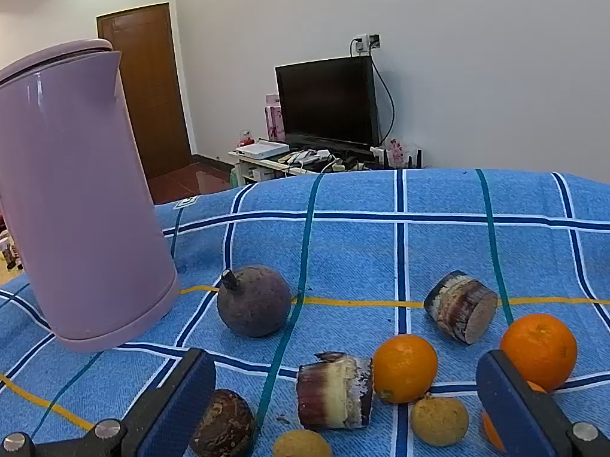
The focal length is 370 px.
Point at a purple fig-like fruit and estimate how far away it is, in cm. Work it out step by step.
Pixel: (255, 295)
Edges: (217, 301), (291, 301)
Size in pixels = 291 - 217 = 74 px
Actual size: about 5.0 cm
Distance from the camera = focal length * actual size / size in pixels = 370 * 5.0 / 74 = 25.0 cm
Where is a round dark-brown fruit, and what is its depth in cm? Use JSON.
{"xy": [221, 438], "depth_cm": 15.3}
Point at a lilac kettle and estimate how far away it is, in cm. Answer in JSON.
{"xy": [55, 125], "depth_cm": 17.6}
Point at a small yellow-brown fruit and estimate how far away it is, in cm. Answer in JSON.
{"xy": [302, 451], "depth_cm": 14.6}
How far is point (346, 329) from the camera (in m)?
0.249
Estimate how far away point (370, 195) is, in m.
0.325
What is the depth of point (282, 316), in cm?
24.4
